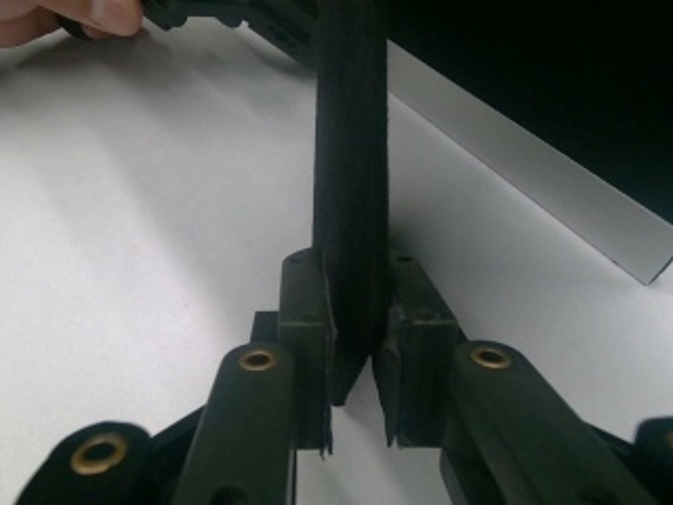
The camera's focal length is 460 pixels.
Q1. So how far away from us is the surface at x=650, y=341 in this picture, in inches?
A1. approx. 4.8 in

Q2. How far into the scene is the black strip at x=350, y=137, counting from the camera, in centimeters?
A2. approx. 8.0 cm

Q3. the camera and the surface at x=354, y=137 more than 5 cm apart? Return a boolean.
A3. true

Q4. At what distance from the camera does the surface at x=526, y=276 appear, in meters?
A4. approx. 0.136 m

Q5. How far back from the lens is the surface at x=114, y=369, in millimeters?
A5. approx. 129 mm

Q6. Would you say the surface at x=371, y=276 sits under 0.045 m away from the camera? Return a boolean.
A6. false

